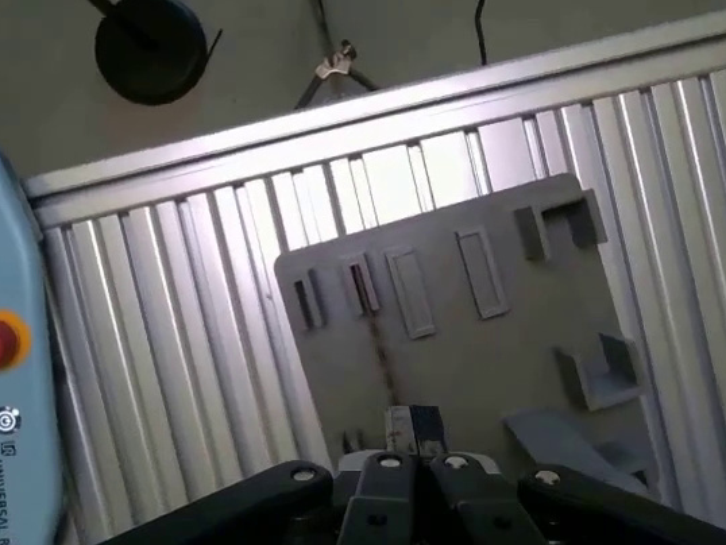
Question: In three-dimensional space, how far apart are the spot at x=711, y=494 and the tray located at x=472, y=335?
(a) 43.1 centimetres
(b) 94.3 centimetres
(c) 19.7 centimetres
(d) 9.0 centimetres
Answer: c

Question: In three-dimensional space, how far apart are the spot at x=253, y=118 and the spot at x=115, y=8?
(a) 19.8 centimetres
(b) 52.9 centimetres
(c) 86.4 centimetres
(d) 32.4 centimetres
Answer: d

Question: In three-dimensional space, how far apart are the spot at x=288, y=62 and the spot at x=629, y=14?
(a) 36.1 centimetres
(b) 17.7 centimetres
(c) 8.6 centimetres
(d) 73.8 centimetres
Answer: d

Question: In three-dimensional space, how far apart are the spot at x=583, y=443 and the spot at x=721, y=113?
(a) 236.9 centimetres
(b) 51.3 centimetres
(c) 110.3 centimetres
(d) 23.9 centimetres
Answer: d

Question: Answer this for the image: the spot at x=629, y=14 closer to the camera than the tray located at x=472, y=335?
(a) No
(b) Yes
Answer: a

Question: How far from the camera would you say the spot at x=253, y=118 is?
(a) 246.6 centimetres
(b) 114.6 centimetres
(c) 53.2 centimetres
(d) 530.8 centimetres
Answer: b

